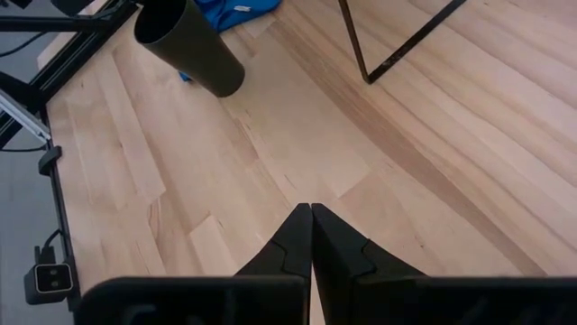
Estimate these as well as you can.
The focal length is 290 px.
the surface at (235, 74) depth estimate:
40.1 cm
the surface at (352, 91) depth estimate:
34.3 cm
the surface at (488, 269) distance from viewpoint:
24.3 cm
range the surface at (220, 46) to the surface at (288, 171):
17.7 cm
